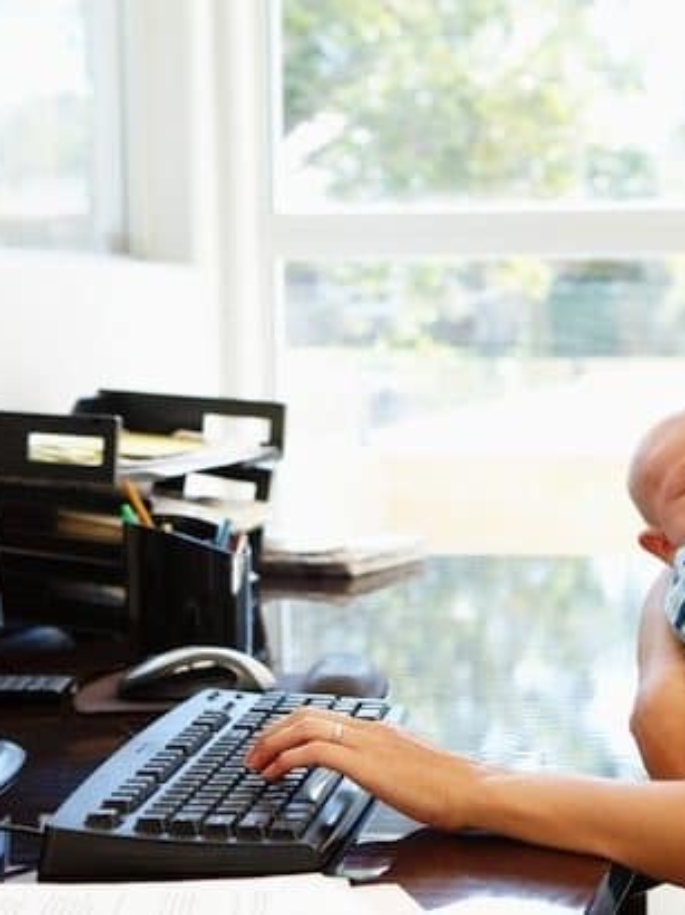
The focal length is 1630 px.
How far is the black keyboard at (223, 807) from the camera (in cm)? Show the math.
Edge pixels: (62, 803), (373, 803)
Actual size ≈ 21.0 cm
Size in pixels = 373 - 62 = 311 px
Distance = focal length · actual size / size in pixels = 1630 · 21.0 / 311 = 110.1 cm
